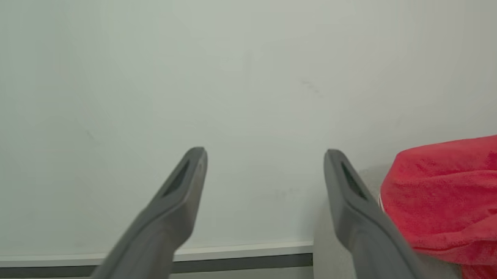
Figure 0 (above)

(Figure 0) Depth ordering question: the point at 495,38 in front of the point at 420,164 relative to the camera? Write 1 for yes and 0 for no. 0
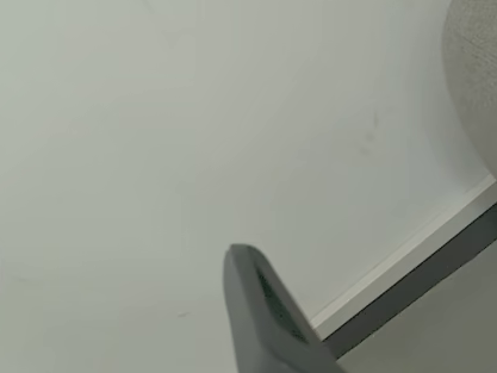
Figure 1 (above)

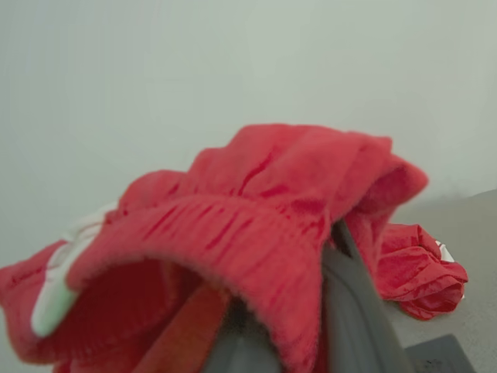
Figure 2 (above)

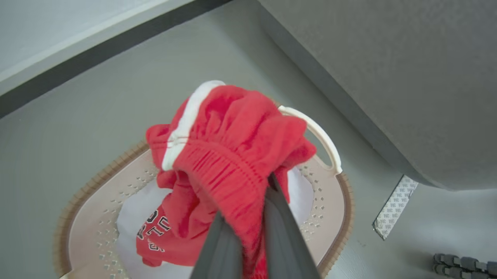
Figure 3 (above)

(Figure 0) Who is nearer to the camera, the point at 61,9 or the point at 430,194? The point at 430,194
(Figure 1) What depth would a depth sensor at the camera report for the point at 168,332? Approximately 27.5 inches
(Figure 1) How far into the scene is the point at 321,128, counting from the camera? Approximately 24.1 inches
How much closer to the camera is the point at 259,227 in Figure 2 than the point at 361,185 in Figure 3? 13.1 inches
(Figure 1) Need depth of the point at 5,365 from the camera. Approximately 26.6 inches
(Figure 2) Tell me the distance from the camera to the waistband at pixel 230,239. Approximately 2.9 inches
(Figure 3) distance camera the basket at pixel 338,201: Approximately 9.5 inches
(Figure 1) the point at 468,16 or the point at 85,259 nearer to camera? The point at 468,16
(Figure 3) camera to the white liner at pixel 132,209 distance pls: Approximately 9.8 inches
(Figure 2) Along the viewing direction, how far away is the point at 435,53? Approximately 35.9 inches
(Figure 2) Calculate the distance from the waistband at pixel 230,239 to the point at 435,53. Approximately 40.8 inches
